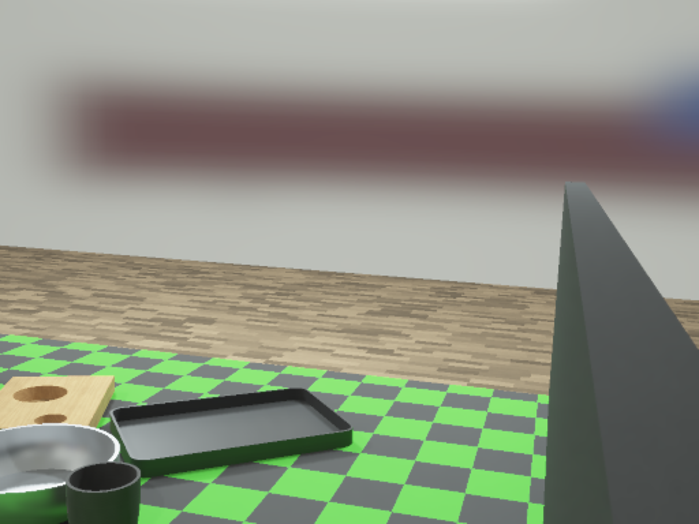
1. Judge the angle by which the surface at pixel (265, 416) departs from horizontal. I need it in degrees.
0
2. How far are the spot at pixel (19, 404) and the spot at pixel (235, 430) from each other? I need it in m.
0.199
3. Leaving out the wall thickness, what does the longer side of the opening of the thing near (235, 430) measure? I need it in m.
0.189
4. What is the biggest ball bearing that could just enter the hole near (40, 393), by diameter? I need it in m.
0.049
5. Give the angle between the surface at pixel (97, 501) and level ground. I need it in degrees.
89
